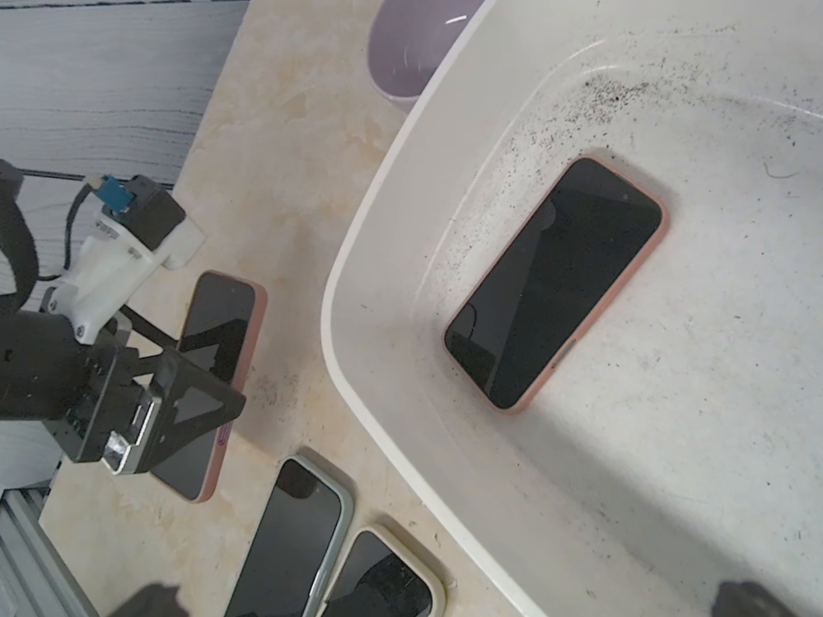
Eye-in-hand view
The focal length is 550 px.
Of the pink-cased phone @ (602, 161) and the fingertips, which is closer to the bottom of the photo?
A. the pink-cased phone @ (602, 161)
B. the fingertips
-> B.
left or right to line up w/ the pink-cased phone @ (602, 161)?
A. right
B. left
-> A.
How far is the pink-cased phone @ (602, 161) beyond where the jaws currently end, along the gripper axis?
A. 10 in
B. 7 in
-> A.
